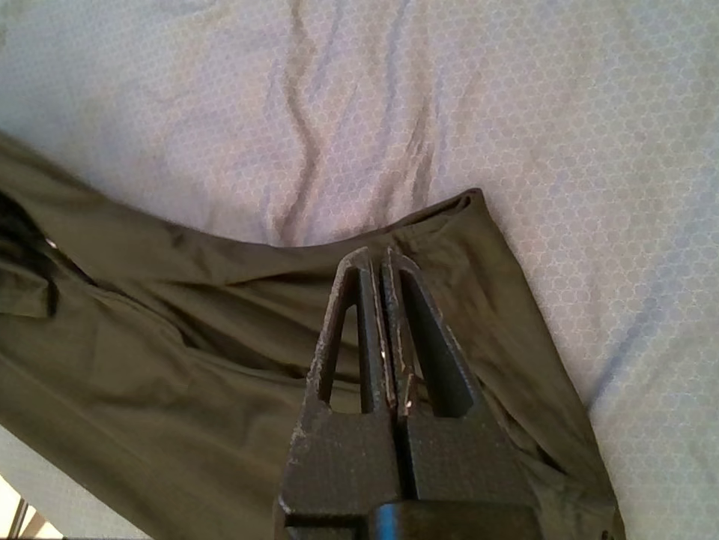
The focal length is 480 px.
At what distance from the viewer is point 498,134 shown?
0.948ft

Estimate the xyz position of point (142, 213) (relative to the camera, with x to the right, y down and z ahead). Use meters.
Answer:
(-0.157, -0.041, 0.339)

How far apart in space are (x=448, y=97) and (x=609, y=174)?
0.102 metres

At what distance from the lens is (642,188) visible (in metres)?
0.262

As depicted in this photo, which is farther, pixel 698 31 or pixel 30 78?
pixel 30 78

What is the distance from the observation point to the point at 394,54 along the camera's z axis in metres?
0.314

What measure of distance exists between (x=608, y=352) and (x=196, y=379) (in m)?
0.245

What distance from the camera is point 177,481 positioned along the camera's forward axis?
1.025 feet

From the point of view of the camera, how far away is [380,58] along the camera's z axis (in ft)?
1.040

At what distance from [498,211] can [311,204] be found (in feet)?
0.388

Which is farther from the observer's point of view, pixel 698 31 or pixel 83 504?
pixel 83 504

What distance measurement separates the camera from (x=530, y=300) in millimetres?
269

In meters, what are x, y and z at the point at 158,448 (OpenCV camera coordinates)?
(-0.135, 0.120, 0.315)

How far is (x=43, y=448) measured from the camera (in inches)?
13.66

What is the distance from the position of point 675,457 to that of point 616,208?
12.6 centimetres

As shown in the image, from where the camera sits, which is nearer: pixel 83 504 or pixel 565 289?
pixel 565 289

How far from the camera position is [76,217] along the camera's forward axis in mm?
332

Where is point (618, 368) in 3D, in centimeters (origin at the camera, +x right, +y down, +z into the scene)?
(13.0, 5.0, 24.9)

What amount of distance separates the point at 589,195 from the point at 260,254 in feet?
0.641

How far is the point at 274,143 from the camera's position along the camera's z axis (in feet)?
1.088

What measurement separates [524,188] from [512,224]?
22mm
